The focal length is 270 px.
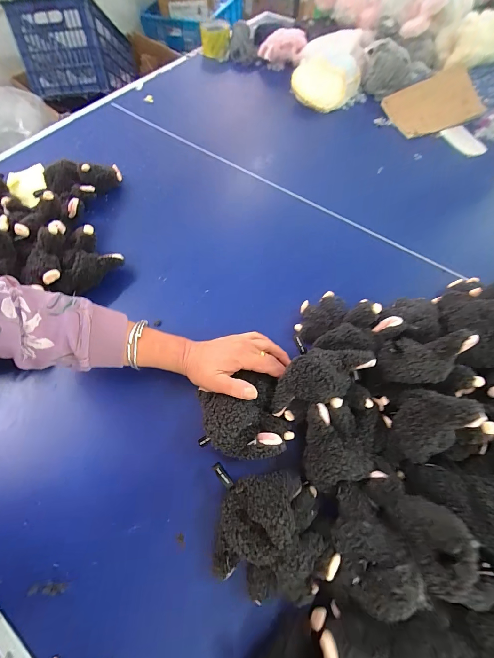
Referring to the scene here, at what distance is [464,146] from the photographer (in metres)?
0.63

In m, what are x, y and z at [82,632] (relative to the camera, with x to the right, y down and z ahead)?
(-0.174, 0.321, 0.283)

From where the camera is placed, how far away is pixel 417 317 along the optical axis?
0.38 meters

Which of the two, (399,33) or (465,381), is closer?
(465,381)

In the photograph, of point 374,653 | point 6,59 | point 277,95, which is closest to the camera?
point 374,653

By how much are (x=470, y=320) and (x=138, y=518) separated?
1.615ft

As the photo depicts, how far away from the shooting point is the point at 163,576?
308mm

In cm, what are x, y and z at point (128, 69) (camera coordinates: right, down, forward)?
(-51.0, -111.3, 114.9)

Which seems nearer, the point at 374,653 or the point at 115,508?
the point at 374,653

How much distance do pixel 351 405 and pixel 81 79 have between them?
4.845ft

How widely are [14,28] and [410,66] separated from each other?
1320 millimetres

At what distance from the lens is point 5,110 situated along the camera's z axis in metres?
1.06

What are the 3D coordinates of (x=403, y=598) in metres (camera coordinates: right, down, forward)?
(0.139, 0.240, 0.238)

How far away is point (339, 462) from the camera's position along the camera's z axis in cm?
29.1

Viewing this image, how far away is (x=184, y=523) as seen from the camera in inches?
12.76

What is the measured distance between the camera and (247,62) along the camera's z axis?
31.84 inches

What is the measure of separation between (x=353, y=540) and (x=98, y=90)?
1.56m

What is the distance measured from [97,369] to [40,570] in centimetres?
23.4

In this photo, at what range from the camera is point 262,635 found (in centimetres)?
27.8

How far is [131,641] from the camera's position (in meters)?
0.28

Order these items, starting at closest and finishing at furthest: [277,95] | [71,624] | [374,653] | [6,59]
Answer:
1. [374,653]
2. [71,624]
3. [277,95]
4. [6,59]

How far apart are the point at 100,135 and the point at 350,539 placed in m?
0.92

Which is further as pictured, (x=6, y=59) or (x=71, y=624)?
(x=6, y=59)
